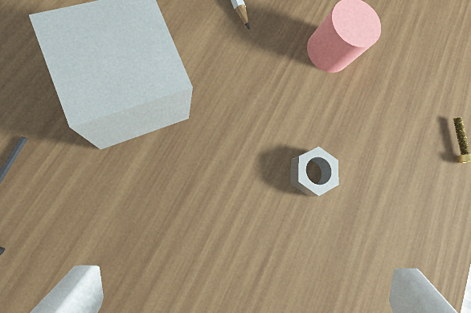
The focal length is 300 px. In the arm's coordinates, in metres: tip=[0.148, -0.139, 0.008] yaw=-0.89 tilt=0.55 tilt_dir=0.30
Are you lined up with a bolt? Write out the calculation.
Bolt: pixel (463, 143)
Going straight down, the gripper lands at: (210, 242)
Gap right in the picture ≈ 0.179 m
Gap up in the picture ≈ 0.066 m
Picture right, in the arm's axes = (cos(yaw), sin(yaw)) = (cos(-0.89), sin(-0.89)) = (0.629, -0.777)
Picture up, in the arm's axes = (-sin(yaw), cos(yaw)) = (0.777, 0.629)
Move = gap right × picture right + gap up × picture up = 0.179 × (0.629, -0.777) + 0.066 × (0.777, 0.629) = (0.164, -0.098) m
Target = tip + move = (0.148, -0.139) + (0.164, -0.098) = (0.312, -0.237) m
Distance to move = √(0.164² + (-0.098)²) = 0.191 m
Lined up (within 0.02 m)? 0.191 ≥ 0.02, so no
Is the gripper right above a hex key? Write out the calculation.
Hex key: pixel (4, 172)
Going straight down, the gripper lands at: (210, 242)
Gap right in the picture ≈ -0.105 m
Gap up in the picture ≈ 0.035 m
Picture right, in the arm's axes = (cos(yaw), sin(yaw)) = (cos(-0.89), sin(-0.89)) = (0.629, -0.777)
Picture up, in the arm's axes = (-sin(yaw), cos(yaw)) = (0.777, 0.629)
Move = gap right × picture right + gap up × picture up = -0.105 × (0.629, -0.777) + 0.035 × (0.777, 0.629) = (-0.039, 0.104) m
Target = tip + move = (0.148, -0.139) + (-0.039, 0.104) = (0.109, -0.035) m
Distance to move = √((-0.039)² + 0.104²) = 0.111 m
Lined up (within 0.02 m)? 0.111 ≥ 0.02, so no
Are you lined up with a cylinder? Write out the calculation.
Cylinder: pixel (344, 35)
Going straight down, the gripper lands at: (210, 242)
Gap right in the picture ≈ 0.070 m
Gap up in the picture ≈ 0.118 m
Picture right, in the arm's axes = (cos(yaw), sin(yaw)) = (cos(-0.89), sin(-0.89)) = (0.629, -0.777)
Picture up, in the arm's axes = (-sin(yaw), cos(yaw)) = (0.777, 0.629)
Move = gap right × picture right + gap up × picture up = 0.070 × (0.629, -0.777) + 0.118 × (0.777, 0.629) = (0.136, 0.020) m
Target = tip + move = (0.148, -0.139) + (0.136, 0.020) = (0.284, -0.119) m
Distance to move = √(0.136² + 0.020²) = 0.137 m
Lined up (within 0.02 m)? 0.137 ≥ 0.02, so no
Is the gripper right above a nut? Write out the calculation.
Nut: pixel (325, 166)
Going straight down, the gripper lands at: (210, 242)
Gap right in the picture ≈ 0.069 m
Gap up in the picture ≈ 0.045 m
Picture right, in the arm's axes = (cos(yaw), sin(yaw)) = (cos(-0.89), sin(-0.89)) = (0.629, -0.777)
Picture up, in the arm's axes = (-sin(yaw), cos(yaw)) = (0.777, 0.629)
Move = gap right × picture right + gap up × picture up = 0.069 × (0.629, -0.777) + 0.045 × (0.777, 0.629) = (0.078, -0.025) m
Target = tip + move = (0.148, -0.139) + (0.078, -0.025) = (0.226, -0.164) m
Distance to move = √(0.078² + (-0.025)²) = 0.082 m
Lined up (within 0.02 m)? 0.082 ≥ 0.02, so no
